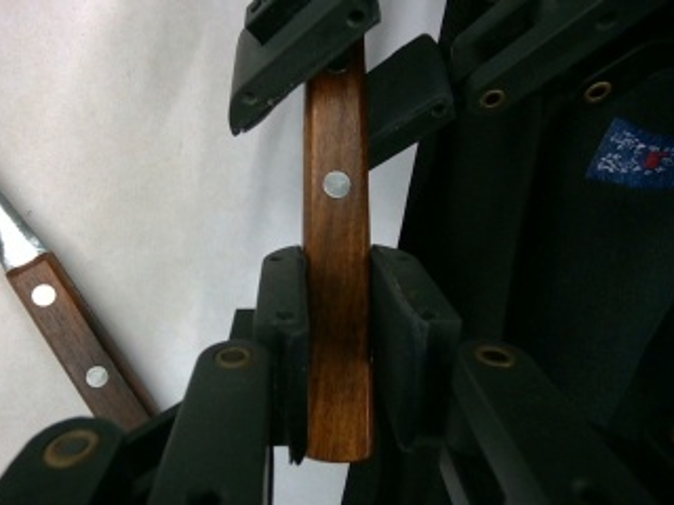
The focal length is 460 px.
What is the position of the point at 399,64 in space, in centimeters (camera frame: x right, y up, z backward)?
(1.5, 4.7, -11.5)

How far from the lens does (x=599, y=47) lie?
103 mm

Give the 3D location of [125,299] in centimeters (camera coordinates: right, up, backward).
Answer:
(-6.4, -1.4, -13.3)

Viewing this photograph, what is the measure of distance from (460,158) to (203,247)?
136mm

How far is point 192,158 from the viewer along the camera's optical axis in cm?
14.1

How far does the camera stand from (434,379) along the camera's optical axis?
0.229 feet

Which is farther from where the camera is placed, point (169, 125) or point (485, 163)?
point (485, 163)

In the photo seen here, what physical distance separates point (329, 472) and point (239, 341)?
0.336ft

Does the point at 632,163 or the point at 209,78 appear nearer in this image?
the point at 209,78

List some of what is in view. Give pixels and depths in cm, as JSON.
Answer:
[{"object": "wooden-handled utensil", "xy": [335, 190], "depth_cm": 8.8}]

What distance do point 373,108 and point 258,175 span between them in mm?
48

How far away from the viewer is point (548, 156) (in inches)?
9.65

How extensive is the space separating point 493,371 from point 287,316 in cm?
3.0

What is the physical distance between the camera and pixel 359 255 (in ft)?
0.288

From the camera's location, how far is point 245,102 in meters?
0.101

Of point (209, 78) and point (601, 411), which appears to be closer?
point (209, 78)

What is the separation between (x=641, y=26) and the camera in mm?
98

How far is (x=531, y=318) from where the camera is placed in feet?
0.738
